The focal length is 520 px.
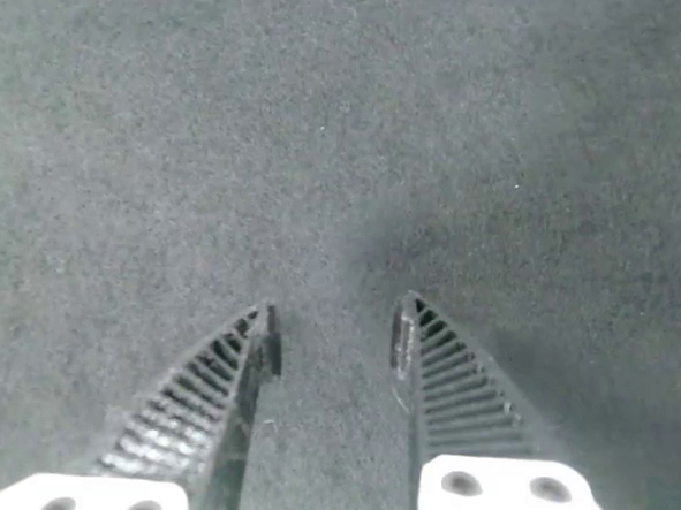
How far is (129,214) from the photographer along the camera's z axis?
0.176 meters

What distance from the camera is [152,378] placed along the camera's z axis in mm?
168

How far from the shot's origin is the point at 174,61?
0.596 ft

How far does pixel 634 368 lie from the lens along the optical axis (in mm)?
153

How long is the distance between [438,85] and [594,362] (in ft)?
0.315

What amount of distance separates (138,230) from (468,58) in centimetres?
12.2

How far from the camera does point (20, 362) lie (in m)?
0.175

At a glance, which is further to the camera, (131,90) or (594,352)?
(131,90)

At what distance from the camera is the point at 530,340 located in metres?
0.157

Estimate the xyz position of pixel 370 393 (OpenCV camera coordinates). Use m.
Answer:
(0.009, 0.042, 0.160)

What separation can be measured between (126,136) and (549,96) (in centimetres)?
14.0

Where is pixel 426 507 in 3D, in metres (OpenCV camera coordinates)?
(0.012, 0.035, 0.073)

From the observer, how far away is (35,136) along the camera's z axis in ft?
0.607

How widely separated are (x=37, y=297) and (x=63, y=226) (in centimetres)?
2.6

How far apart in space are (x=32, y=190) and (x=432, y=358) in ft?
0.504

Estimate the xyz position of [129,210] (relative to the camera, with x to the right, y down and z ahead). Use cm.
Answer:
(-7.2, -1.5, 17.7)

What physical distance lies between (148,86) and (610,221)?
0.157m

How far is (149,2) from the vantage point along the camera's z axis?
18.6cm

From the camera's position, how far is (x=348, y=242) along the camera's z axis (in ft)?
0.544

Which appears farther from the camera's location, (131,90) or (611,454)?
(131,90)
